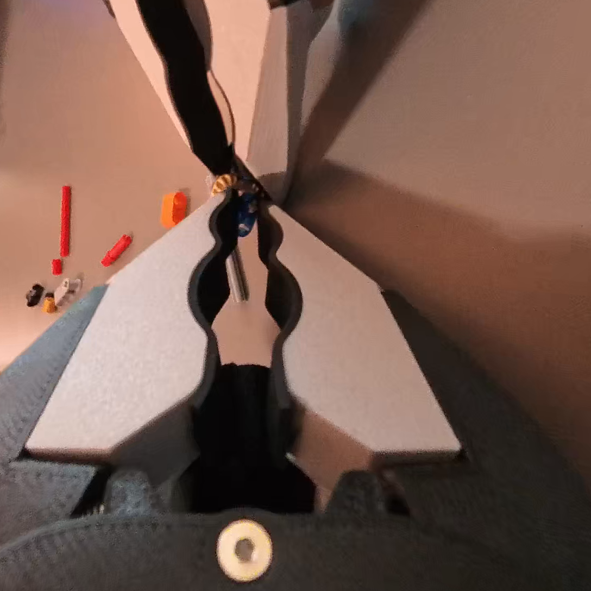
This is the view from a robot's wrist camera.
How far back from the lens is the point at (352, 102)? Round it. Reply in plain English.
0.14 m.

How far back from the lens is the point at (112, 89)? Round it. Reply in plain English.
0.24 m.

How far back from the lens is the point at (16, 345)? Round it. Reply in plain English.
0.30 m.

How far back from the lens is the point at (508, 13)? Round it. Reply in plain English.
0.11 m.

